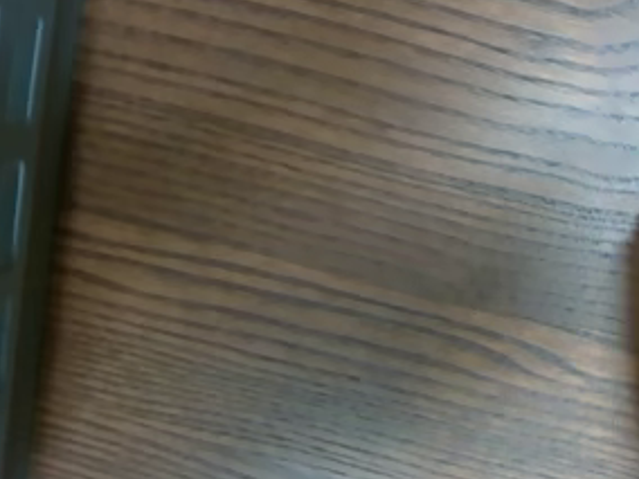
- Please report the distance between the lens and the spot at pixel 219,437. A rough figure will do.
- 0.26 metres from the camera.
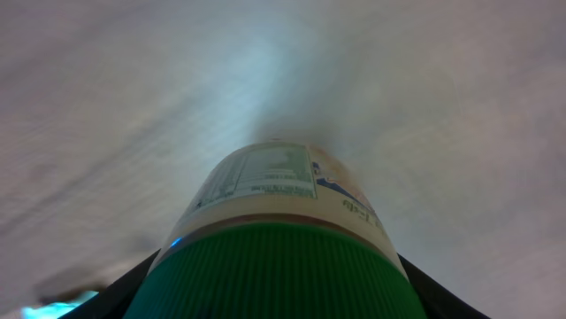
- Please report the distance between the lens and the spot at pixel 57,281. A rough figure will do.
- 0.30 metres from the camera.
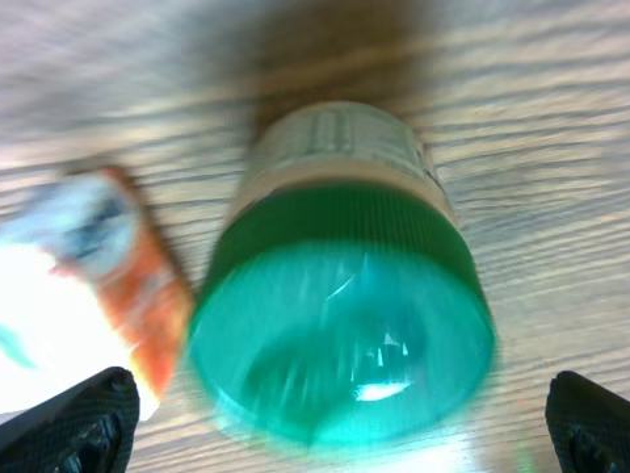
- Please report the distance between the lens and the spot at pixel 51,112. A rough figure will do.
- 0.15 metres from the camera.
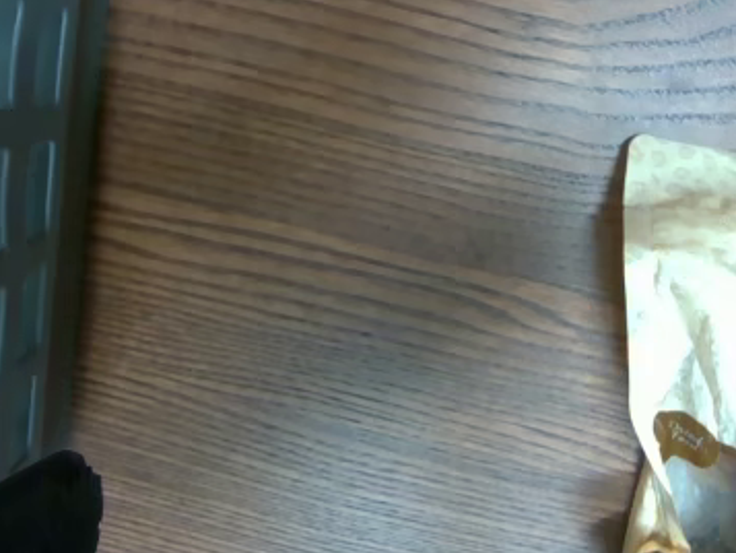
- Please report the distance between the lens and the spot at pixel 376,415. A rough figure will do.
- 0.26 metres from the camera.
